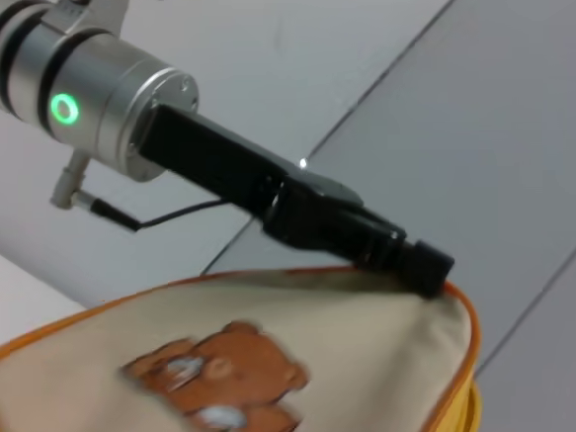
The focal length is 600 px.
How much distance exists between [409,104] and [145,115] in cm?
63.1

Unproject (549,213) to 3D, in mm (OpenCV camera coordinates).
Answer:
(281, -3, 642)

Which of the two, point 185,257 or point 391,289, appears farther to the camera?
point 185,257

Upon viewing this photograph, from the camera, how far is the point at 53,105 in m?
0.26

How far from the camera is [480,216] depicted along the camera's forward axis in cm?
68.2

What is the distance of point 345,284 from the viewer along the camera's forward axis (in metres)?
0.25

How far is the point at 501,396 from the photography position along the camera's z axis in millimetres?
568

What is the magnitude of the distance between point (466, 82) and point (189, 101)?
606 mm

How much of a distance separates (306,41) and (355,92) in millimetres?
114

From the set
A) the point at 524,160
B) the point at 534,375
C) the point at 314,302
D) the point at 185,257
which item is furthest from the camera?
the point at 185,257

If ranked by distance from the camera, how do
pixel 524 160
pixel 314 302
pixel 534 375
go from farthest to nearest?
pixel 524 160 → pixel 534 375 → pixel 314 302

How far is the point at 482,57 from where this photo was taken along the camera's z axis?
0.81 m

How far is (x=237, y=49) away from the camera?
76.4cm

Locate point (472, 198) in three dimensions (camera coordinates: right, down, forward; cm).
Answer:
(21.7, -2.1, 70.0)

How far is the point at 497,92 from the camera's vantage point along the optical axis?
30.10 inches

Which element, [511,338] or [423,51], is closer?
[511,338]

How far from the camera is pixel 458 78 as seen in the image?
80.8 cm

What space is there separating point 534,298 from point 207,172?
466 mm

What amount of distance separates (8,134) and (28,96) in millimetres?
446

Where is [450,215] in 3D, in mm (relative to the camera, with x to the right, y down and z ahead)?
(191, -1, 703)

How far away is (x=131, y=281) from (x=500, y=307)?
1.547ft

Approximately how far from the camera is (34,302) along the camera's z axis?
0.67m

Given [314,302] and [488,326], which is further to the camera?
[488,326]
